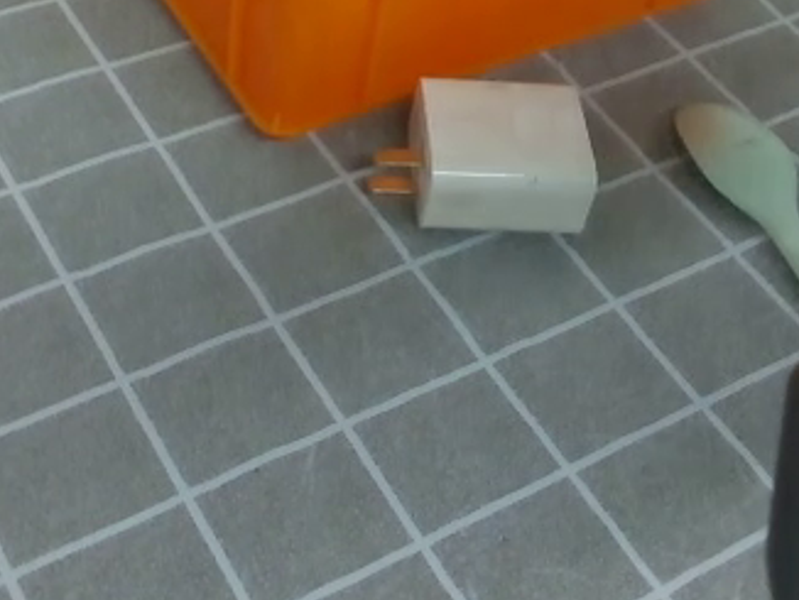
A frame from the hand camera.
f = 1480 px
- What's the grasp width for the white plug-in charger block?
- 65 mm
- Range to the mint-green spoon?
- 516 mm
